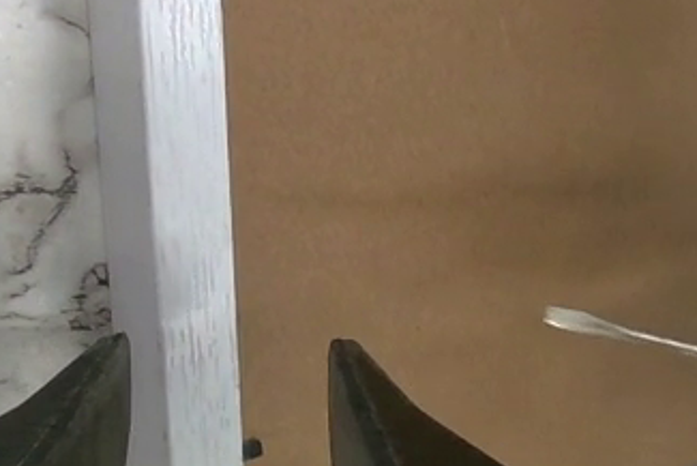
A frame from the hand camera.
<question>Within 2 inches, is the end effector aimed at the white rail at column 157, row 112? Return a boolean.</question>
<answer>True</answer>
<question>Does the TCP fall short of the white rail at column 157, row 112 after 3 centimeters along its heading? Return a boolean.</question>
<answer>True</answer>
